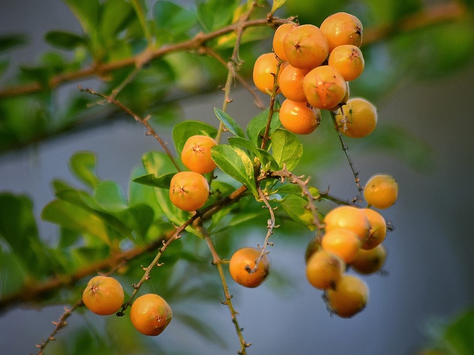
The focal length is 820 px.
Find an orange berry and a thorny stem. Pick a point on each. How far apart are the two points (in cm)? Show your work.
Orange berry: at (305, 46), depth ≈ 20.0 cm
Thorny stem: at (232, 310), depth ≈ 19.8 cm
Gap across the image ≈ 6.6 cm
Depth gap = 20.0 - 19.8 = 0.2 cm
Straight-line distance = √(gap across the image² + depth gap²) = √(6.6² + 0.2²) = 6.6 cm
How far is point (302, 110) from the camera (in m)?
0.208
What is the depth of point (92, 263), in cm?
26.0
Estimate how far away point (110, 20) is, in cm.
27.1
